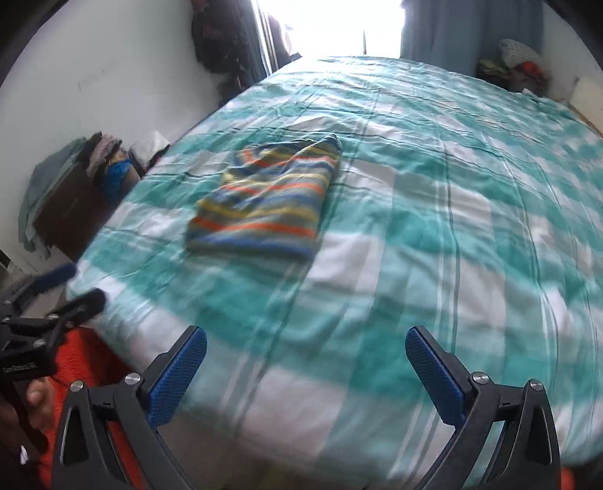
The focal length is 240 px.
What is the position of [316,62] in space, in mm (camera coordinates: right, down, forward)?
(82, -1024, 1027)

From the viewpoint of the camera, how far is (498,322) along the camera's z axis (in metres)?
0.192

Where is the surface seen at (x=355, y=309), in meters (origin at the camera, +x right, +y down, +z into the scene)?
(0.055, 0.064, 0.228)

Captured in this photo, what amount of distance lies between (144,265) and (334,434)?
0.341m

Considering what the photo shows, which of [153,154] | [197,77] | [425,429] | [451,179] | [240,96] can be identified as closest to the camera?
[425,429]

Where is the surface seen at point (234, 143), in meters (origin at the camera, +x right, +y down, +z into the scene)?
(-0.150, -0.232, 0.487)

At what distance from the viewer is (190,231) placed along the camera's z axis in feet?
0.999

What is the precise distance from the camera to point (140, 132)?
56.94 inches

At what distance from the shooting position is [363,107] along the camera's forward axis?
540mm

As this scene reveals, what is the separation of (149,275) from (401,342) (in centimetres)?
33.6

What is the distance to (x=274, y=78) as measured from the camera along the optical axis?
33.54 inches

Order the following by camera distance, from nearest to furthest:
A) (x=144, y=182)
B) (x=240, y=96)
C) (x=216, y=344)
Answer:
1. (x=216, y=344)
2. (x=144, y=182)
3. (x=240, y=96)

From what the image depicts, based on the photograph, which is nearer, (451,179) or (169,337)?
(169,337)

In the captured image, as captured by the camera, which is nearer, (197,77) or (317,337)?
(317,337)

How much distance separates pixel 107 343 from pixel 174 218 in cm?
23.9

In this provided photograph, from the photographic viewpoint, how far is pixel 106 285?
11.40 inches

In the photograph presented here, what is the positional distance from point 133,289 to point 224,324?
0.172 meters

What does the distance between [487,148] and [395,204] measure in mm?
392

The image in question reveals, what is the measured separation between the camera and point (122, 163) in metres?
1.092

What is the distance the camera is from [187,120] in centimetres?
186.8

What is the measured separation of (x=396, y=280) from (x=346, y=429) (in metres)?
0.163

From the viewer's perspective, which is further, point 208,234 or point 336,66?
point 336,66

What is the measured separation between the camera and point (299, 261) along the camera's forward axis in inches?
10.64
